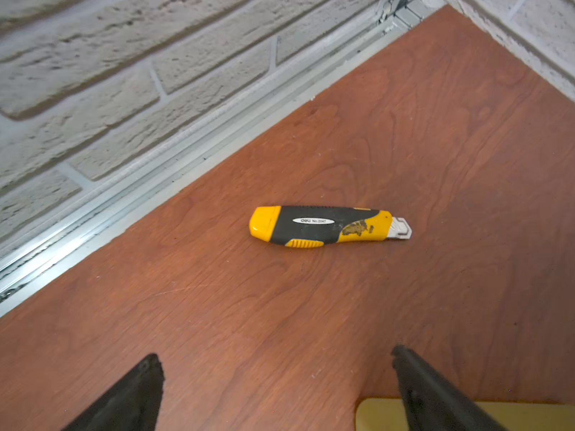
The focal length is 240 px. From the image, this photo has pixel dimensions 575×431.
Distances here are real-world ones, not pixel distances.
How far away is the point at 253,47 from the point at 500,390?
409 millimetres

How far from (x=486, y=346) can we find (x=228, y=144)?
313 millimetres

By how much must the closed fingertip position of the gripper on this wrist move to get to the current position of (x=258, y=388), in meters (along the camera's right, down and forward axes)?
(-0.021, 0.077, 0.097)

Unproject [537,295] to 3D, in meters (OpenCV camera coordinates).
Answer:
(0.249, 0.074, 0.245)

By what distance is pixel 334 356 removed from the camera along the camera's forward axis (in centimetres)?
20.5

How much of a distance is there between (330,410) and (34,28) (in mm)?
322

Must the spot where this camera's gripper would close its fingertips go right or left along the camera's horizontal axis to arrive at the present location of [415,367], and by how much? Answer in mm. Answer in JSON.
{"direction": "right", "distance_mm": 45}

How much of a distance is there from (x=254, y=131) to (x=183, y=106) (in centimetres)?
8.7

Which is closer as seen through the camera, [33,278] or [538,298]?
[33,278]

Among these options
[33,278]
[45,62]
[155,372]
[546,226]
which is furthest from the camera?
[546,226]

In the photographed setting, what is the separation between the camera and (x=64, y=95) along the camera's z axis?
18.4 centimetres

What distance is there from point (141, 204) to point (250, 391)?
0.621ft

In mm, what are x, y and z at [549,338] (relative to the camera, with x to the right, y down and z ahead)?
(249, 110, 233)

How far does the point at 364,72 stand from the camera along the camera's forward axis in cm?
31.7

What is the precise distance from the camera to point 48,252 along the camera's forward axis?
0.226 metres

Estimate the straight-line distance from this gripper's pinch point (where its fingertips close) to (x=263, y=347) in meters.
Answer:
0.120

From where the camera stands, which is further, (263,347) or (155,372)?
(263,347)

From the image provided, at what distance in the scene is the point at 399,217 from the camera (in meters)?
0.255

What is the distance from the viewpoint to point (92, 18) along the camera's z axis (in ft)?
0.543

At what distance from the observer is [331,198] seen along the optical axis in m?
0.252

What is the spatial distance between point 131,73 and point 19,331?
21.8 cm

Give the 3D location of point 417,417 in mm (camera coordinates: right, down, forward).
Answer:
(43, 63, 79)

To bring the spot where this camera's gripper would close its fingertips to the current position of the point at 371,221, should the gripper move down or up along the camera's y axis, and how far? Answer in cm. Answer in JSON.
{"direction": "up", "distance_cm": 4.8}

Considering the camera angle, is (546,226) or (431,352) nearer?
(431,352)

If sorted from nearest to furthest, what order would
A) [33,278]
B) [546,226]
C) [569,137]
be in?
[33,278] < [546,226] < [569,137]

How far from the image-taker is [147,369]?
8.1cm

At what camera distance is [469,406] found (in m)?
0.064
